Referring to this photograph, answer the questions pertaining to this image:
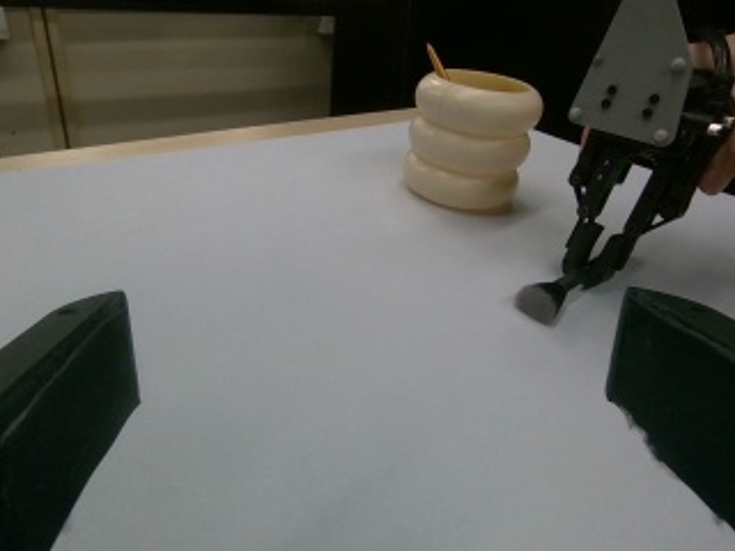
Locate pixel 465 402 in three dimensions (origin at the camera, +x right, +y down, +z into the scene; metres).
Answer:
(0.046, 0.061, 0.243)

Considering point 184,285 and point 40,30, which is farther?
point 40,30

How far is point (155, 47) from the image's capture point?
1.41 m

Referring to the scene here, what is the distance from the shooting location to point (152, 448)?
192 mm

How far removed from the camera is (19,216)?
322 millimetres

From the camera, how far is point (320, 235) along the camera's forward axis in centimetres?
36.2

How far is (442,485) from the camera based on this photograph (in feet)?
0.66

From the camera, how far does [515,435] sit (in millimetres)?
231

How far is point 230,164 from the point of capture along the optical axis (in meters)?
0.45

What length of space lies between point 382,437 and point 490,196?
265 millimetres

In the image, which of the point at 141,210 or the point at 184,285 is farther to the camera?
the point at 141,210

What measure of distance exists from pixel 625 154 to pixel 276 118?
1.64 meters

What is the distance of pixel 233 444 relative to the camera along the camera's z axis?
0.660 feet

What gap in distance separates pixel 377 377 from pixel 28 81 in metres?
1.44

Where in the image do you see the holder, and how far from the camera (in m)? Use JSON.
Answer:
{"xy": [472, 141], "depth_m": 0.398}

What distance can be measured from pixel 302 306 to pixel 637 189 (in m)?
0.42

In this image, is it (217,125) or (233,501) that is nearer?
(233,501)

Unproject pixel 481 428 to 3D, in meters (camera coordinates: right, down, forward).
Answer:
(0.051, 0.069, 0.231)

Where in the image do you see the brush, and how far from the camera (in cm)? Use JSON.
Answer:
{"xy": [543, 301], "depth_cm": 30.5}
